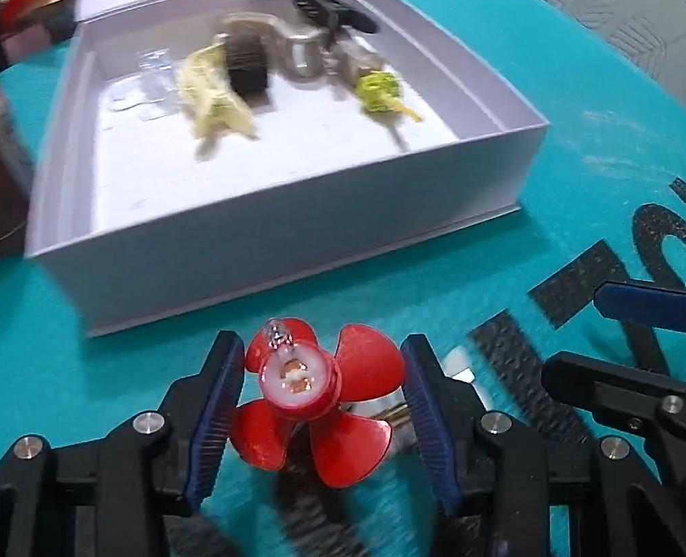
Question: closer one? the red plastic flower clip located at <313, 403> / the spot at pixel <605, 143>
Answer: red plastic flower clip located at <313, 403>

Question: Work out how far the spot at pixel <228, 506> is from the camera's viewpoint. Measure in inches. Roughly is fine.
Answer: 5

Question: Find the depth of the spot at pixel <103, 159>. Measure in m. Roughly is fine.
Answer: 0.21

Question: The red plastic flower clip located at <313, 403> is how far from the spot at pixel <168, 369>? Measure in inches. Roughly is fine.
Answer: 4

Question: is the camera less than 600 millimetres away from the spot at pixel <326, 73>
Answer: yep

